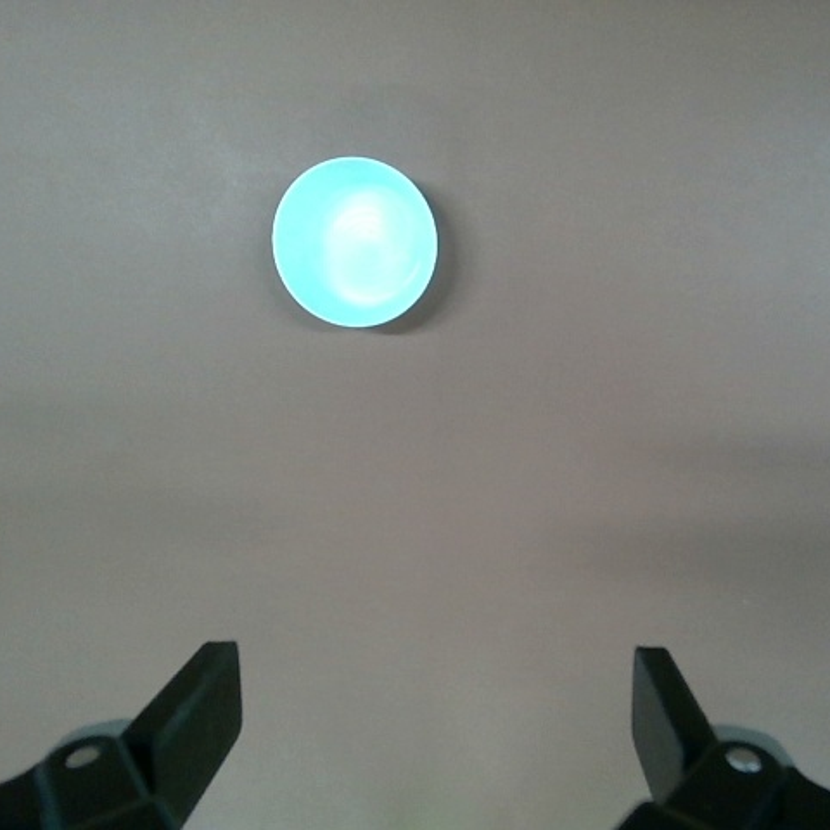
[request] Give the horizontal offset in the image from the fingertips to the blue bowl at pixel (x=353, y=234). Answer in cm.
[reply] Left by 8.7 cm
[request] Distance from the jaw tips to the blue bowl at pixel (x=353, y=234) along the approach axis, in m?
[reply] 0.365 m
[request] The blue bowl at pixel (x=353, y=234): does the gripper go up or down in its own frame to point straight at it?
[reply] Up
